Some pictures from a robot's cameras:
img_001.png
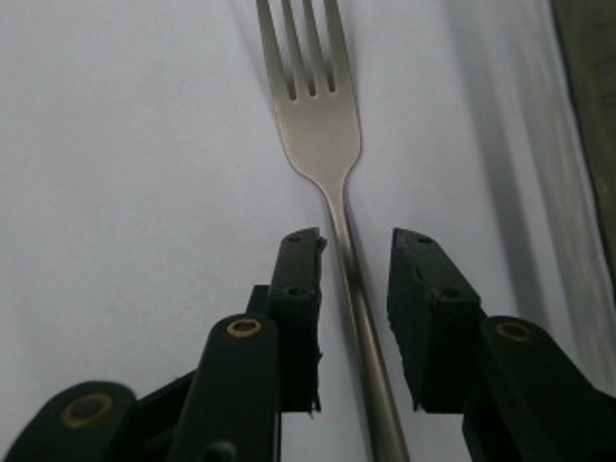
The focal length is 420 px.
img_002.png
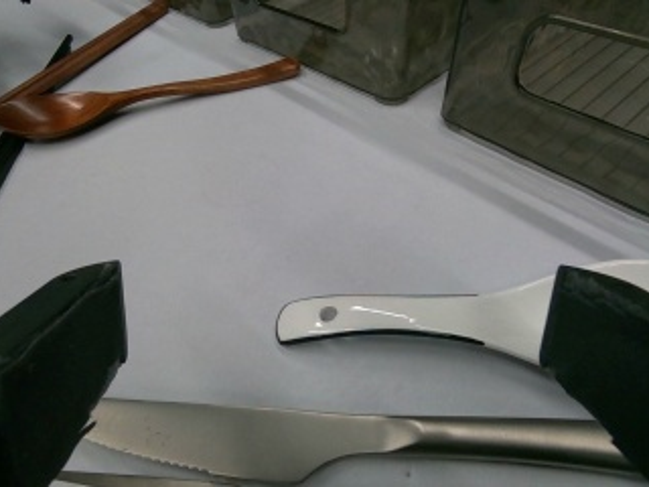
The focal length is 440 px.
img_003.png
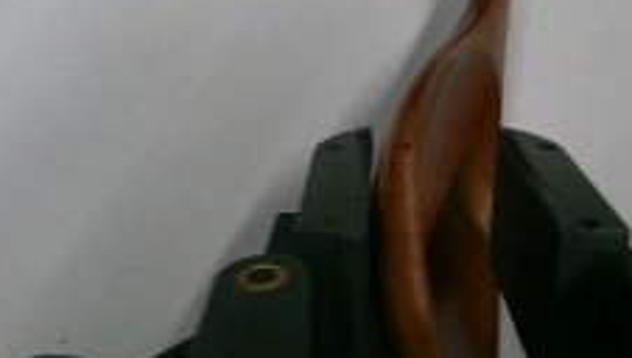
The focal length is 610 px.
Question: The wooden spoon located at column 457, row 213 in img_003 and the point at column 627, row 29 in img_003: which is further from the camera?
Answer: The point at column 627, row 29 in img_003

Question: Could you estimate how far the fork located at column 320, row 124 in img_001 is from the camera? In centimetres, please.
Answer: Around 12.3 cm

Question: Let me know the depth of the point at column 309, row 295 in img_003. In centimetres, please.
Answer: Around 6.5 cm

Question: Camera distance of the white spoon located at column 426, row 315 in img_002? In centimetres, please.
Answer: Around 14.8 cm

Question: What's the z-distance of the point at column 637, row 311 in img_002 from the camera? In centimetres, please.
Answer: Around 7.3 cm

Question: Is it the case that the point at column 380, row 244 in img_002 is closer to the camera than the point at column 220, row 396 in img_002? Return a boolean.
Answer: False

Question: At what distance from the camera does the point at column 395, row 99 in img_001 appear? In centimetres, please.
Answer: Around 12.3 cm

